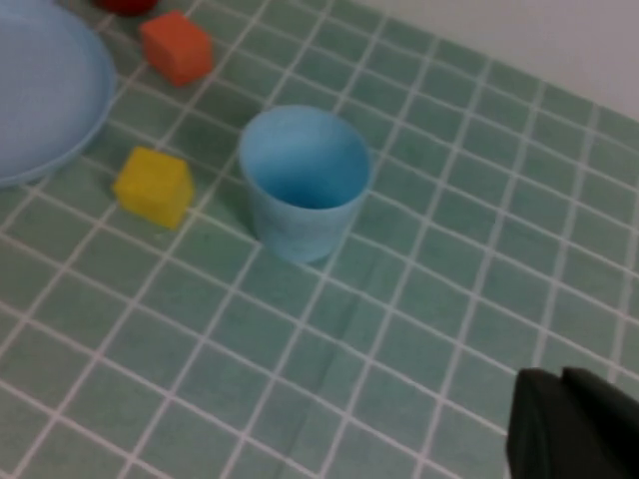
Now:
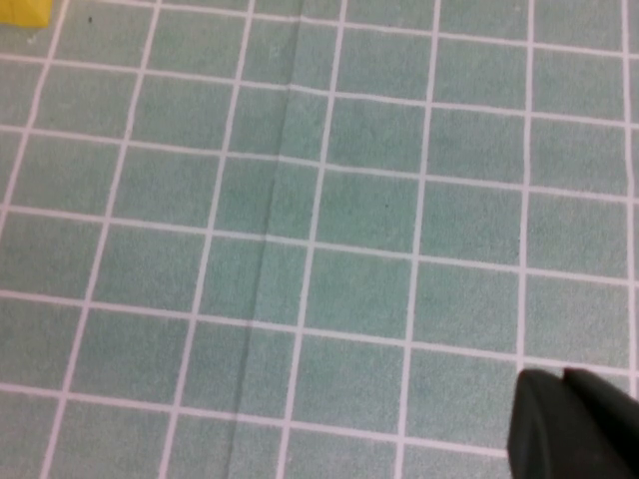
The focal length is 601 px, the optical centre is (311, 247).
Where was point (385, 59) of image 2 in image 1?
[410, 346]
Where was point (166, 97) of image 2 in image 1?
[240, 315]
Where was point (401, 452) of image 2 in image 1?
out of view
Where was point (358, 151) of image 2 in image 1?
[367, 413]
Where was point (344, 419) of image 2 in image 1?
out of view
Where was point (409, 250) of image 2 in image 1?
out of view
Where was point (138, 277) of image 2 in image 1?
[165, 455]
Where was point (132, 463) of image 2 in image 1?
out of view
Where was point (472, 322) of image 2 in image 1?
out of view
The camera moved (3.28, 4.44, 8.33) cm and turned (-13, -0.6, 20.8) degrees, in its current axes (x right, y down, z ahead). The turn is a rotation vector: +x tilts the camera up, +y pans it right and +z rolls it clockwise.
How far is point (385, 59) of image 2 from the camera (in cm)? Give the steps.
Same point in image 1: (410, 346)
Lens distortion: small
With the camera's turn undone = (410, 346) rotated by (13, 0.6, -20.8) degrees = (420, 169)
Parallax in y = 169 − 59 = 110 px
Pixels from centre = 169 − 247 = -78 px
Depth = (focal length × move down − pixels from centre × move ahead) / parallax = (601 × 4.44 − (-78) × 8.33) / 110 = (2668.44 − (-649.74)) / 110 = 3318.18 / 110 = 30.2 cm
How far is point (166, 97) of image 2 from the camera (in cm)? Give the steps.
Same point in image 1: (240, 315)
Lens distortion: small
With the camera's turn undone = (240, 315) rotated by (13, 0.6, -20.8) degrees = (251, 201)
Parallax in y = 201 − 97 = 104 px
Pixels from centre = 201 − 247 = -46 px
Depth = (focal length × move down − pixels from centre × move ahead) / parallax = (601 × 4.44 − (-46) × 8.33) / 104 = (2668.44 − (-383.18)) / 104 = 3051.62 / 104 = 29.3 cm
